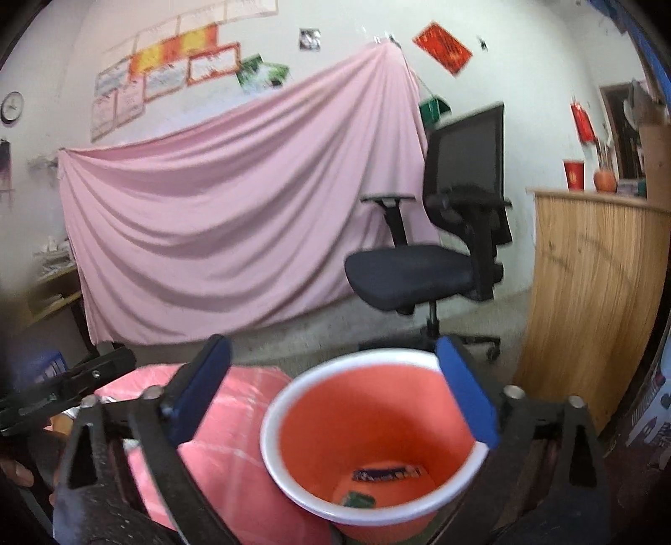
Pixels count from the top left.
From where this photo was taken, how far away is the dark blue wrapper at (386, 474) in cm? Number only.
37.9
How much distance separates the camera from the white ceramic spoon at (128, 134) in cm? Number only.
no white ceramic spoon visible
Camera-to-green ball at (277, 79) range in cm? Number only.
not found
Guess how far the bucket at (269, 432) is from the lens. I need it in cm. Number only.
25.4
